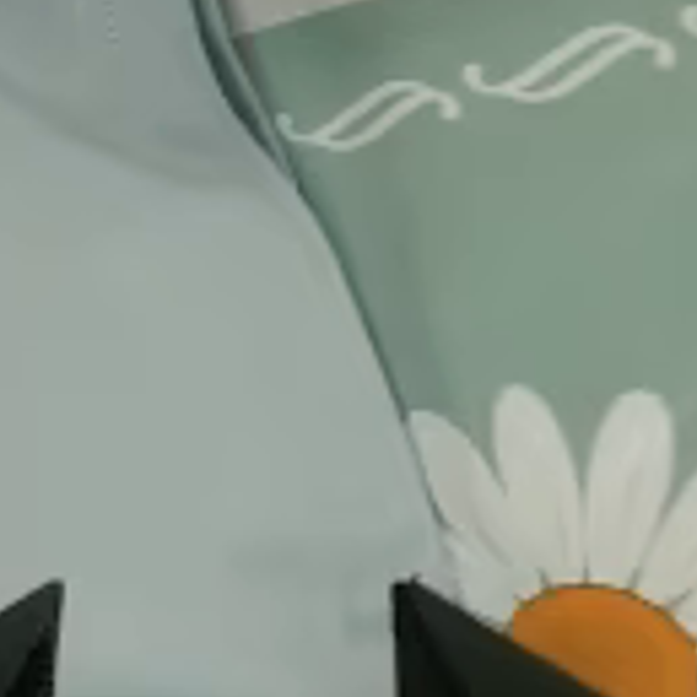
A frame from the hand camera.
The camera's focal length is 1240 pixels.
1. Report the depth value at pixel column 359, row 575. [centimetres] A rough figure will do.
26
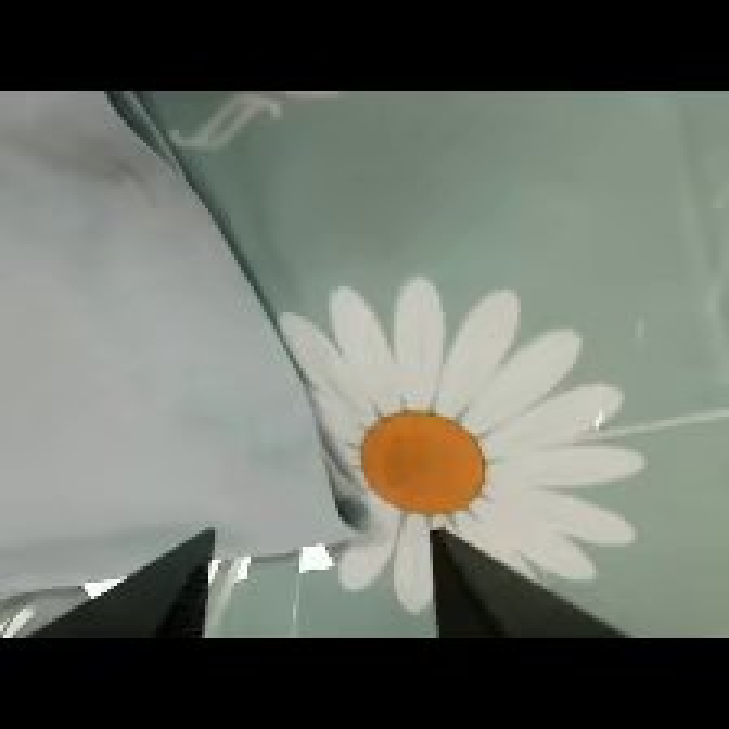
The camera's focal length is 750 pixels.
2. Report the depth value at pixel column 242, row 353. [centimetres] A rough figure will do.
23
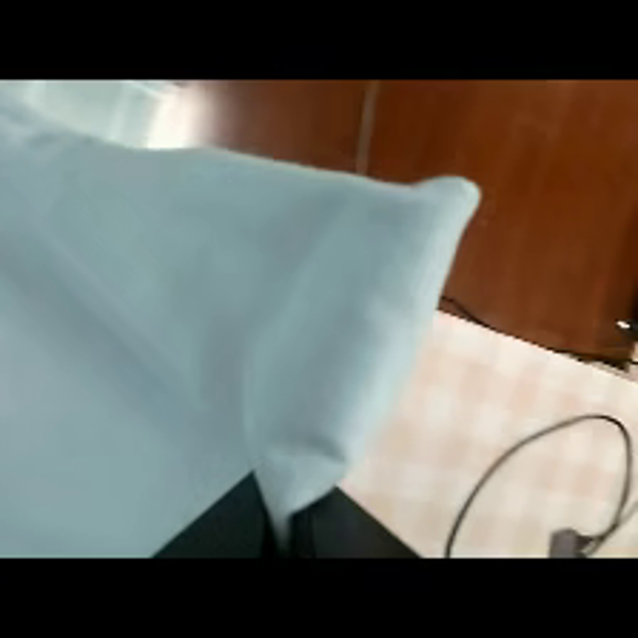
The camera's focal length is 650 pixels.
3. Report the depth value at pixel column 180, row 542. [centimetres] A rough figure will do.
14
